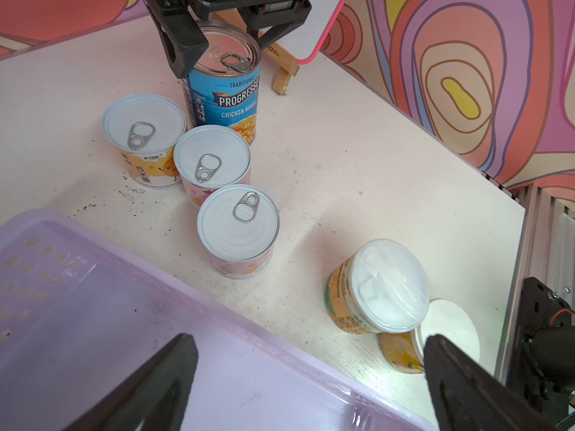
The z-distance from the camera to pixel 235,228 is 0.228 m.
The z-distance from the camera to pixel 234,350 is 0.238 m.
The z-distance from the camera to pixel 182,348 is 0.094 m.
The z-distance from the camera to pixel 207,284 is 0.260 m.
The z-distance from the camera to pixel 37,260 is 0.198 m.
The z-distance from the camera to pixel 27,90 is 0.322 m.
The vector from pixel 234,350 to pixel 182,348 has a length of 0.163 m.
